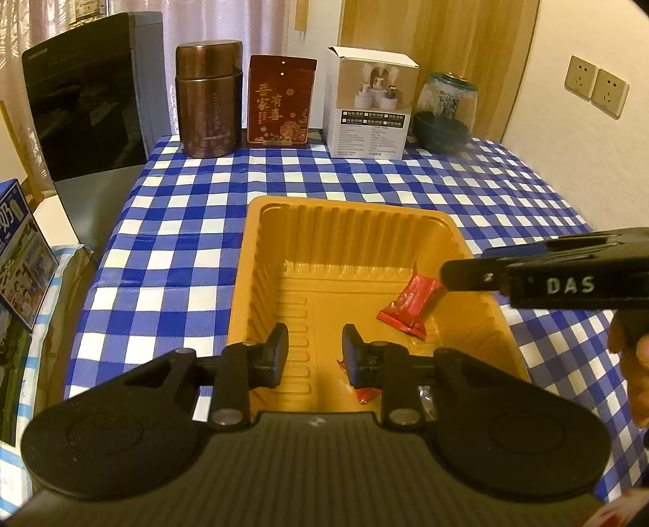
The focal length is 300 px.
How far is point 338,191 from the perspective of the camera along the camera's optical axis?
0.432 meters

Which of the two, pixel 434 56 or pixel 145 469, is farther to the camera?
pixel 434 56

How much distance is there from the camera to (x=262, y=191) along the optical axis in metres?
0.411

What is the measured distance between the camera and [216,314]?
26.3 cm

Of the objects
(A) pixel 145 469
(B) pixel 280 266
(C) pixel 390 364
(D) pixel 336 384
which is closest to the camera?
(A) pixel 145 469

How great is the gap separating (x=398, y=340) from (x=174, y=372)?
8.91 inches

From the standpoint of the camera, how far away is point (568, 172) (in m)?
0.500

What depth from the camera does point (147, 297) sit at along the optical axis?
26.4 centimetres

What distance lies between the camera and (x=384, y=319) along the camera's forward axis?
0.277 meters

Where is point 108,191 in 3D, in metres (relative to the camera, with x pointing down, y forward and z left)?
(-0.167, 0.637, 0.536)

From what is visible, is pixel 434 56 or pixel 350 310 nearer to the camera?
pixel 350 310

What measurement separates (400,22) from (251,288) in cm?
58.2

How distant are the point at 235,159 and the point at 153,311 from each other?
30.4 centimetres

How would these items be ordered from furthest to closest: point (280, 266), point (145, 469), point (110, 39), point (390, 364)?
point (110, 39) > point (280, 266) > point (390, 364) > point (145, 469)

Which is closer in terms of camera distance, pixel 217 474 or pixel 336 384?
pixel 217 474

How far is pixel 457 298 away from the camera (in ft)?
0.861

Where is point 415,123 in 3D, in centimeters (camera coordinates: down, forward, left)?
(-27.5, 55.9, -20.6)

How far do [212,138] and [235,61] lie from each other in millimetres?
135

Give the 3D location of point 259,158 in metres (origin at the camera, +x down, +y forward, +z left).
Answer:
(-0.164, 0.482, 0.094)

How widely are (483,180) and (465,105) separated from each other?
15.3 cm

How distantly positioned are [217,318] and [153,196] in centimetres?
23.2

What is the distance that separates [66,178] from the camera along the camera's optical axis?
0.575 meters

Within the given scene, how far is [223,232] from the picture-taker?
1.128 ft
